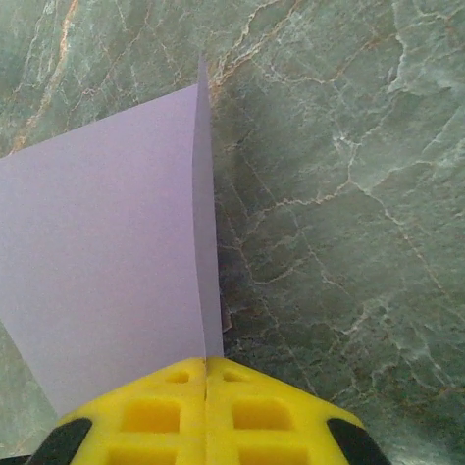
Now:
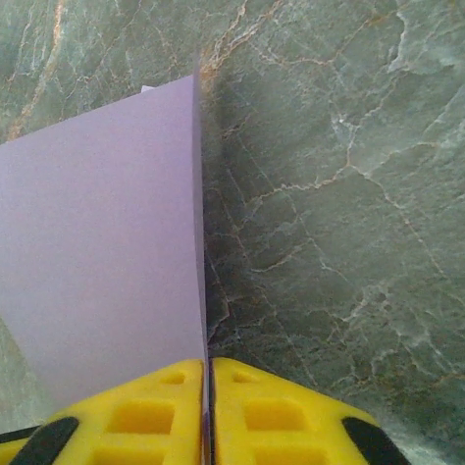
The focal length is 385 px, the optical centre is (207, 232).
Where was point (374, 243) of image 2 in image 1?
[374, 258]
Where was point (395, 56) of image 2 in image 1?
[395, 77]
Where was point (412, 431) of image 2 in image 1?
[412, 443]
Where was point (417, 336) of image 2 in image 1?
[416, 350]
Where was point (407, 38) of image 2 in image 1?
[406, 61]
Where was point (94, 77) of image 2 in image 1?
[100, 91]
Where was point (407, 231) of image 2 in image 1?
[407, 246]
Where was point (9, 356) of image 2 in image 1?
[10, 364]
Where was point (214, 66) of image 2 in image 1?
[218, 82]
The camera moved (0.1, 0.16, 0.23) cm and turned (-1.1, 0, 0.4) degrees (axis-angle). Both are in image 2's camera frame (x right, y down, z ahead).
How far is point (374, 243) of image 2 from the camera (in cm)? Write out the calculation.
Same point in image 1: (374, 258)
Lens distortion: small
Without the rotation = (374, 258) rotated by (1.1, 0, -0.4) degrees = (374, 249)
Disparity in y = 249 − 243 = 6 px, too small to triangulate
Depth by eye ≈ 9.2 cm
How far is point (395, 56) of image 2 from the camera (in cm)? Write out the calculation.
Same point in image 1: (395, 77)
Lens distortion: small
Without the rotation = (395, 77) rotated by (1.1, 0, -0.4) degrees = (395, 67)
Disparity in y = 67 − 56 = 11 px
Pixels from centre = 67 − 232 = -165 px
Depth = (focal length × move down − pixels from centre × move ahead) / disparity = (385 × 0.16 − (-165) × 0.23) / 11 = (61.6 − (-37.95)) / 11 = 99.55 / 11 = 9.0 cm
